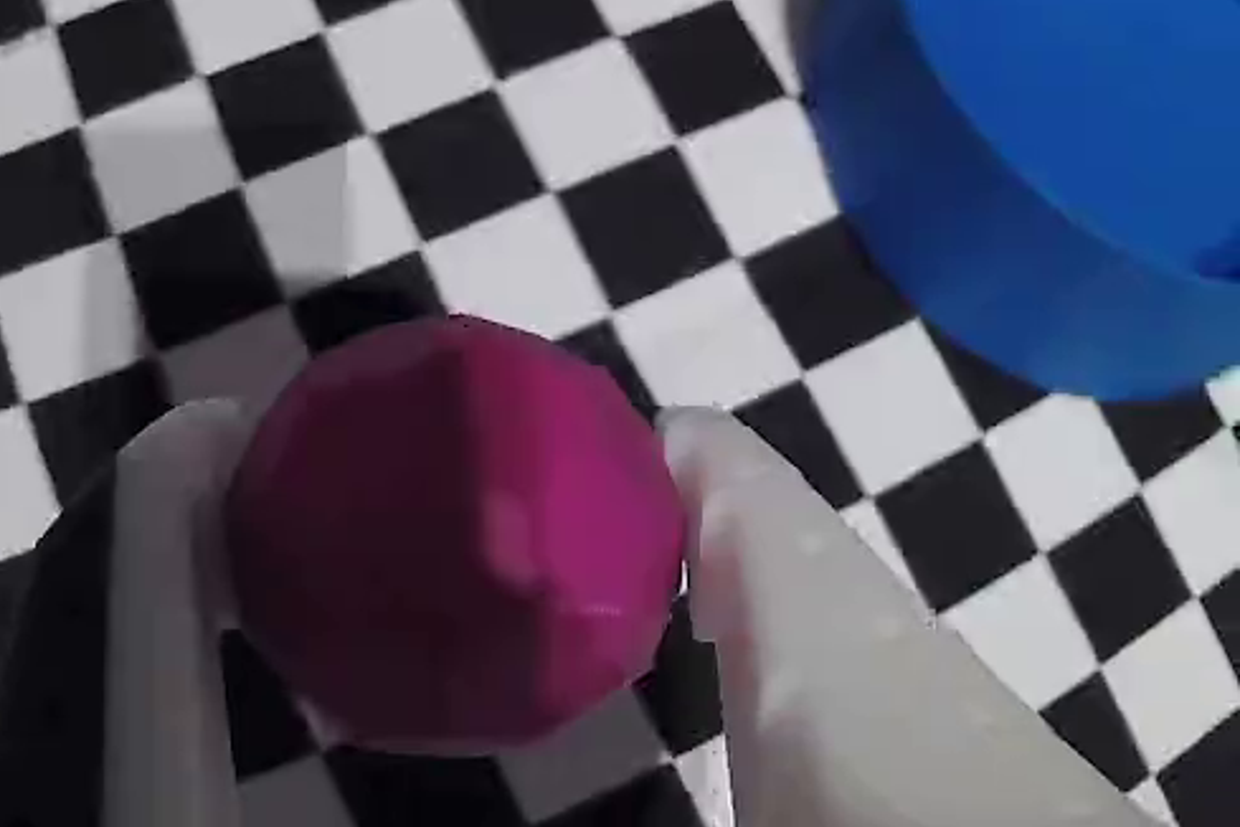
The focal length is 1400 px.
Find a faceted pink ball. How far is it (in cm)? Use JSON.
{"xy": [455, 508], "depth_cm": 9.7}
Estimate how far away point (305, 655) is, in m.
0.102
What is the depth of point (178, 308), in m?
0.191
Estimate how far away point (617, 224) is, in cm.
20.0
